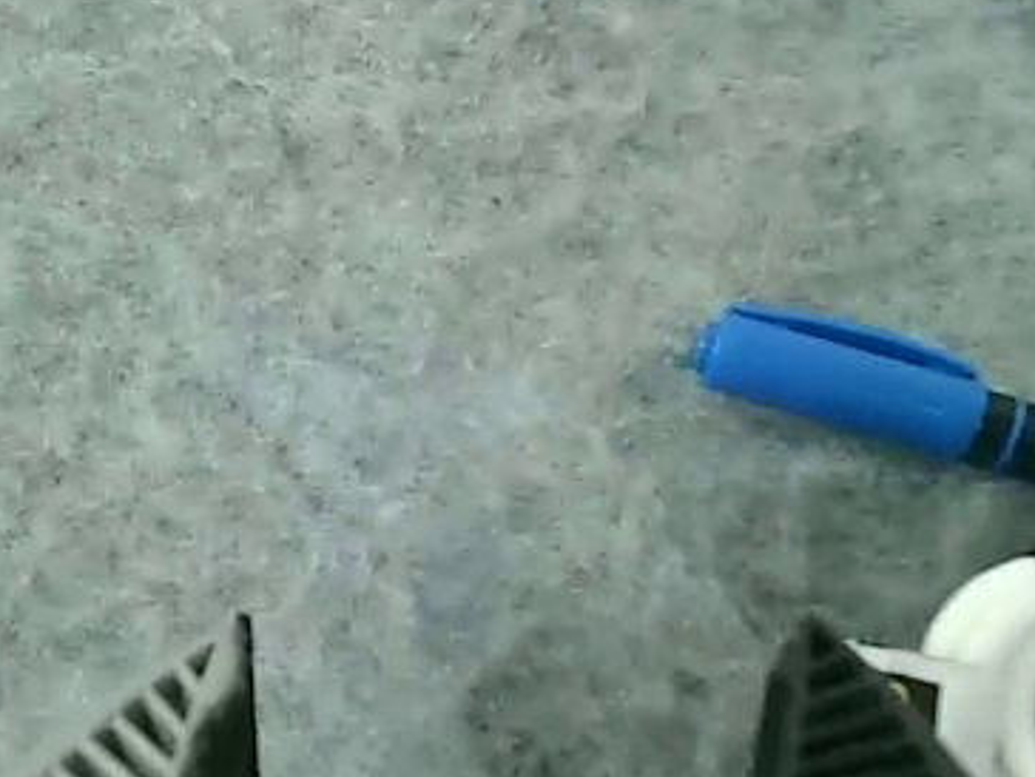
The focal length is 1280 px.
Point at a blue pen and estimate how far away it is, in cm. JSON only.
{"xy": [860, 388], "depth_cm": 17.8}
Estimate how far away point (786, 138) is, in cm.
19.8
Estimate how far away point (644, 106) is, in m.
0.203
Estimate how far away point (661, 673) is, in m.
0.173
